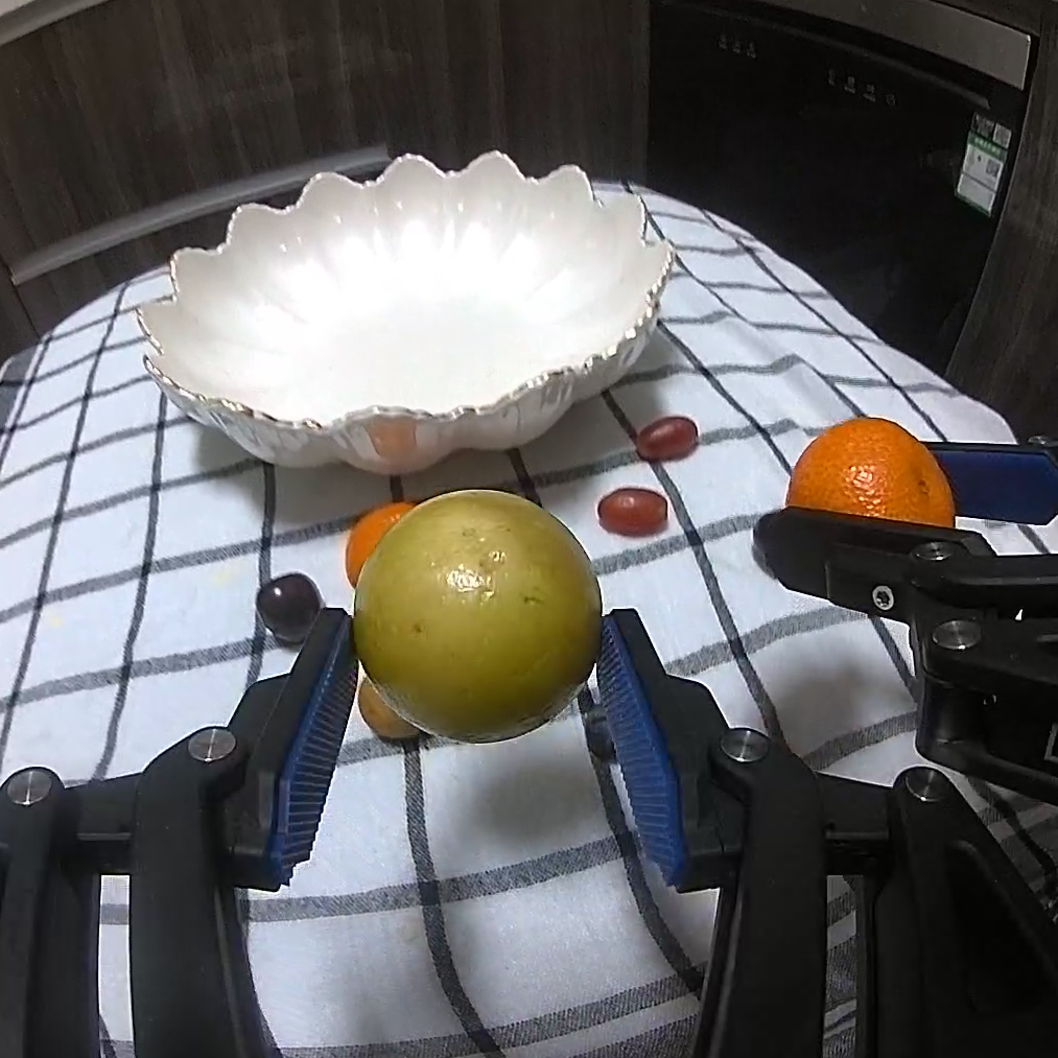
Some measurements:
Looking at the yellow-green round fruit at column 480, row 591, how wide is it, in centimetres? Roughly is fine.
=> 4 cm
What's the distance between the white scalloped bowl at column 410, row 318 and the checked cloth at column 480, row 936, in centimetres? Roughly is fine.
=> 33 cm
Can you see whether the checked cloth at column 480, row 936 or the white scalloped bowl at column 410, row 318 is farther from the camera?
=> the white scalloped bowl
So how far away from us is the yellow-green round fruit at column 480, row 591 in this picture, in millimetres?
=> 102 mm
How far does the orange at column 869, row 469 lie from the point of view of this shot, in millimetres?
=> 120 mm
